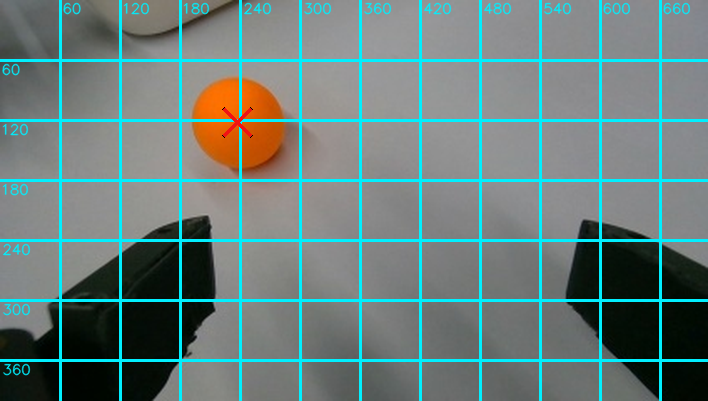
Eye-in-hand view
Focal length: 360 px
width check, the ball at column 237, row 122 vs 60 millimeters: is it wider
Nope.
